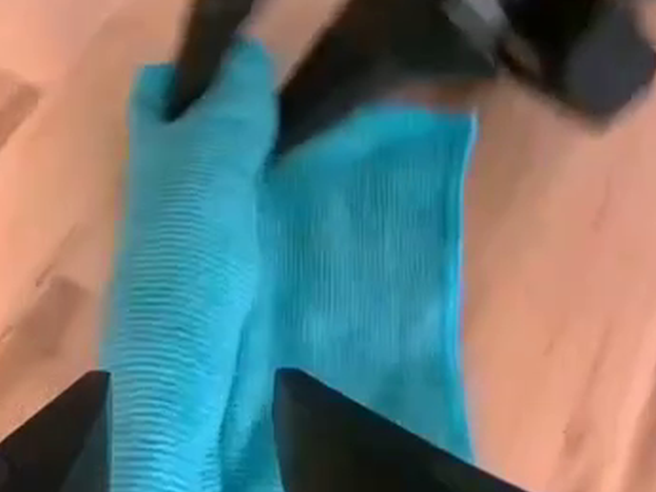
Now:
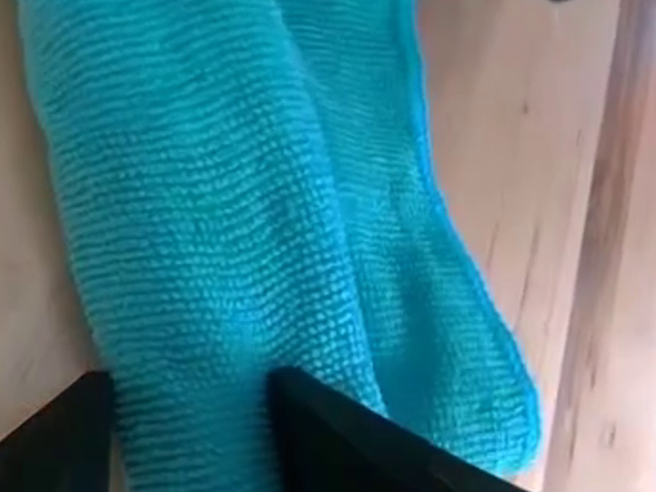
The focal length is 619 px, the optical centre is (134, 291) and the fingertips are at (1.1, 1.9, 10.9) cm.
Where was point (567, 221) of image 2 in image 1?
[648, 319]
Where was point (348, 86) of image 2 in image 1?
[387, 244]
